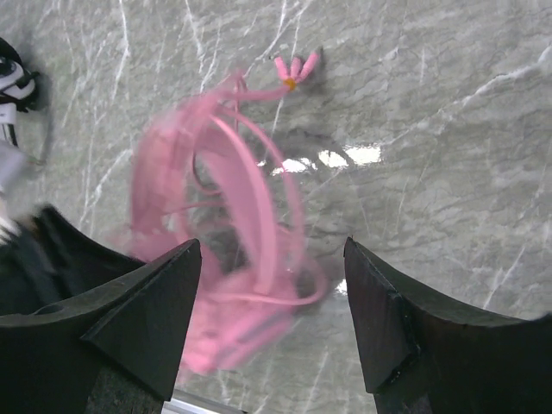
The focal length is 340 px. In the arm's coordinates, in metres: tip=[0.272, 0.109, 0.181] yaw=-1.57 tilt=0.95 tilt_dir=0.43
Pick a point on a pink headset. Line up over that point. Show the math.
Pink headset: pixel (244, 308)
Spot straight below the gripper: (377, 219)
Offset right in the image ≈ -0.062 m
Offset up in the image ≈ -0.058 m
Image right, in the arm's axes = (cos(yaw), sin(yaw)) = (cos(-1.57), sin(-1.57)) = (0.001, -1.000)
Image up, in the arm's axes = (-sin(yaw), cos(yaw)) = (1.000, 0.001)
Move = offset right × image right + offset up × image up = -0.062 × (0.001, -1.000) + (-0.058) × (1.000, 0.001) = (-0.058, 0.062) m
New position = tip + move = (0.272, 0.109) + (-0.058, 0.062) = (0.214, 0.171) m
Length of the move = √((-0.058)² + 0.062²) = 0.085 m
Lined up to begin with (within 0.02 m)? 0.085 ≥ 0.02, so no
